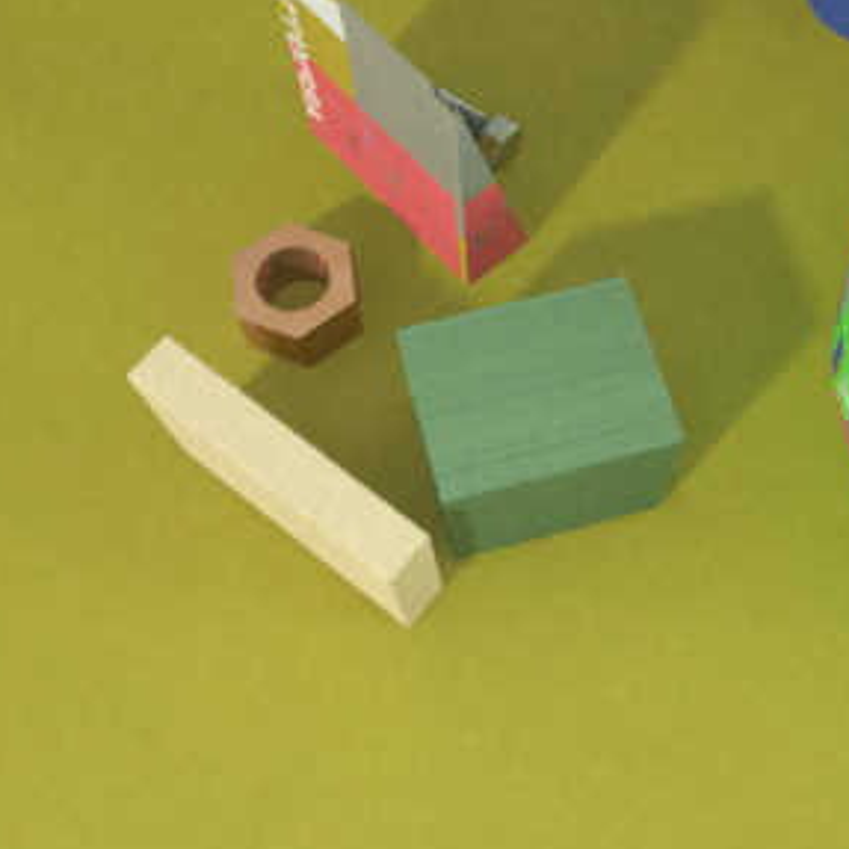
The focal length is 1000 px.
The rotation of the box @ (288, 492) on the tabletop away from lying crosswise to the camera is 40 deg.
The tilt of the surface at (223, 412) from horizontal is 0 deg.
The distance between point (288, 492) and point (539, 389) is 7.3 cm.
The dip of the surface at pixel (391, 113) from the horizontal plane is 90 deg.
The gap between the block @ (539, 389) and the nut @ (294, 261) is 3.4 cm.
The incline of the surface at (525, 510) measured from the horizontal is 90 deg.
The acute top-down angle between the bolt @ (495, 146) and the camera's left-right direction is 41 deg.
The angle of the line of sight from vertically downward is 25 deg.
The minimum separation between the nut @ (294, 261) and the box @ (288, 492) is 2.6 cm.
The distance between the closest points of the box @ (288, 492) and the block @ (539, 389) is 0.9 cm.
